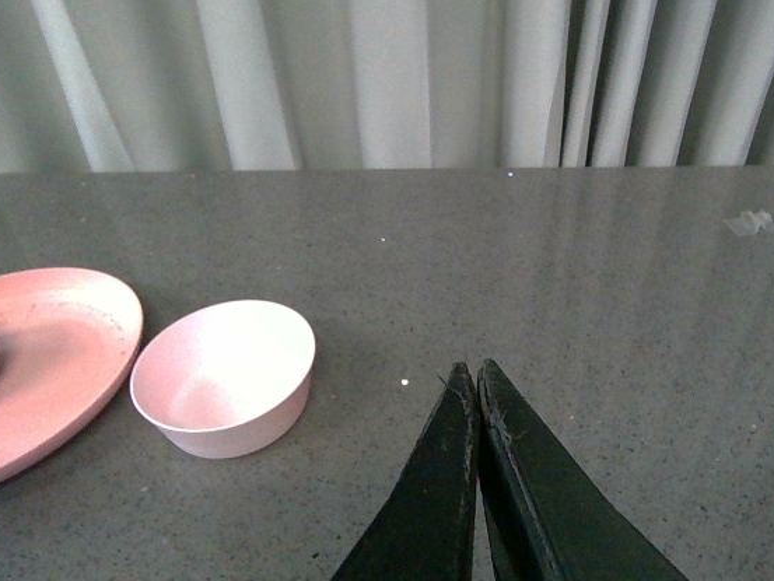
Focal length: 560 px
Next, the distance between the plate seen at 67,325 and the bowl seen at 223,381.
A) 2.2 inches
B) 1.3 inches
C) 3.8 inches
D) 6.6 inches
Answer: D
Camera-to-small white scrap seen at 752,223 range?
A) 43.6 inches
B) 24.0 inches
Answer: B
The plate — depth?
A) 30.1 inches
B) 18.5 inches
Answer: B
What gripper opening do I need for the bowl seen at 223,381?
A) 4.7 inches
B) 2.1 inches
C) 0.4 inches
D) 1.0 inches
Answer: A
